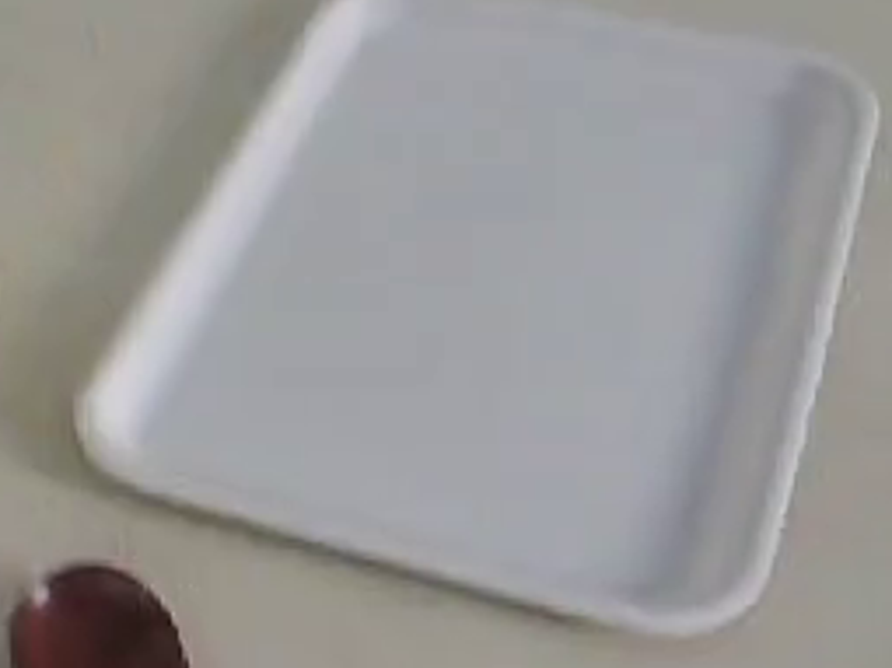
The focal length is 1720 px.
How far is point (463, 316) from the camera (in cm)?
52.1
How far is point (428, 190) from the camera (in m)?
0.559
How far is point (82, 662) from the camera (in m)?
0.425
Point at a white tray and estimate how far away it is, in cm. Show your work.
Pixel: (487, 323)
Opposite edges: (201, 212), (818, 367)
Span in the image = √((818 - 201)² + (367 - 212)²) = 636 px
Physical span ≈ 19.2 cm
Depth = focal length · physical span / span in the image = 1720 · 19.2 / 636 = 51.9 cm
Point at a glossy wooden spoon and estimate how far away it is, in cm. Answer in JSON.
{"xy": [99, 655], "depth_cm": 42.6}
